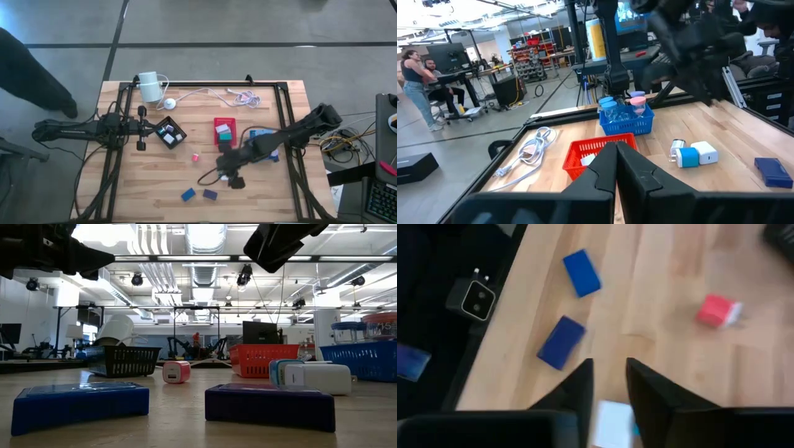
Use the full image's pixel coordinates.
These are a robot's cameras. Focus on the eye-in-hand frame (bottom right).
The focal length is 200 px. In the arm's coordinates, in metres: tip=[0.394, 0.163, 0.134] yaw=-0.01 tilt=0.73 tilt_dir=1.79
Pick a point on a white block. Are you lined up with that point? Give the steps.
White block: at (611, 423)
Where the gripper would land if it went straight down: (626, 390)
Offset right in the picture ≈ -0.016 m
Offset up in the picture ≈ -0.035 m
Picture right, in the arm's axes = (cos(yaw), sin(yaw)) = (cos(-0.01), sin(-0.01)) = (1.000, -0.010)
Picture up, in the arm's axes = (-sin(yaw), cos(yaw)) = (0.010, 1.000)
Move = offset right * picture right + offset up * picture up = -0.016 * (1.000, -0.010) + (-0.035) * (0.010, 1.000) = (-0.016, -0.035) m
Target = tip + move = (0.394, 0.163) + (-0.016, -0.035) = (0.378, 0.128) m
Length of the move = sqrt((-0.016)^2 + (-0.035)^2) = 0.038 m
Lined up (within 0.02 m)? 0.038 >= 0.02, so no
